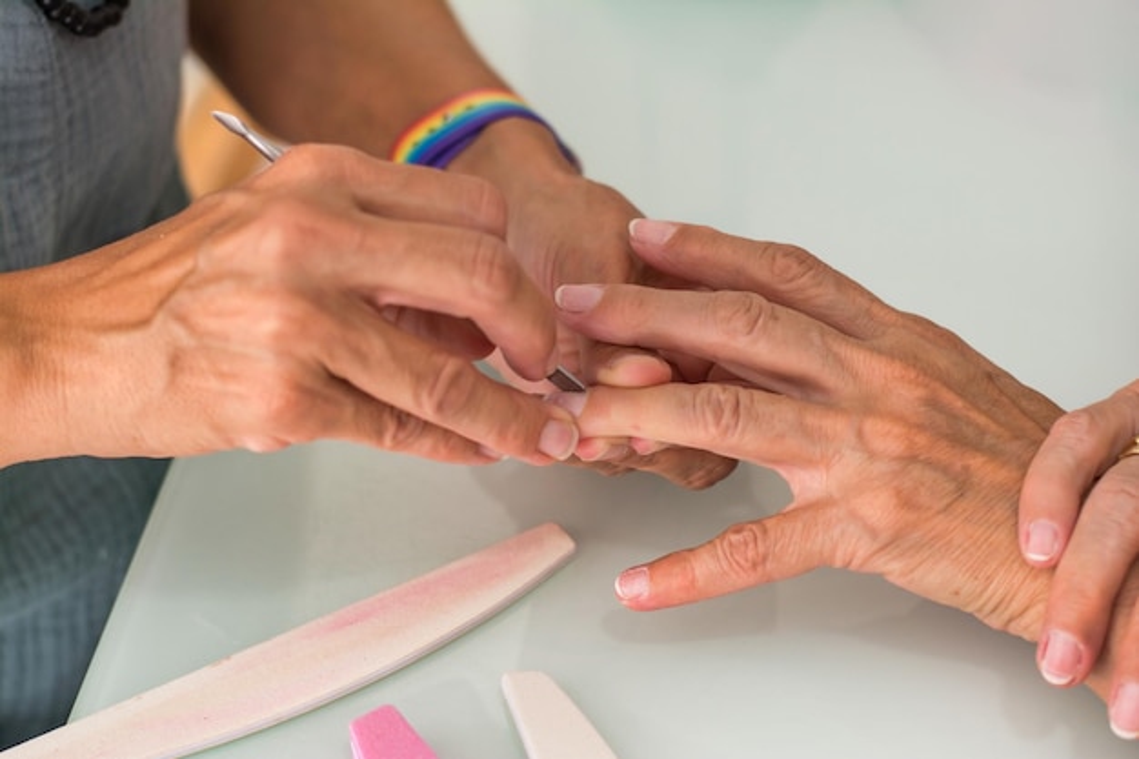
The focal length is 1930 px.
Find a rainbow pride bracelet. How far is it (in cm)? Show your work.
Location: (463, 128)
Endpoints: (392, 148), (535, 113)
Size in the image = sqrt((535 - 392)^2 + (148 - 113)^2) = 147 px
Physical size ≈ 5.2 cm
Depth = focal length * physical size / size in the image = 1930 * 5.2 / 147 = 68.3 cm
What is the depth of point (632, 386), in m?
0.56
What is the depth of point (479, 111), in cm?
67.4
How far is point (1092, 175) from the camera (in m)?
0.70
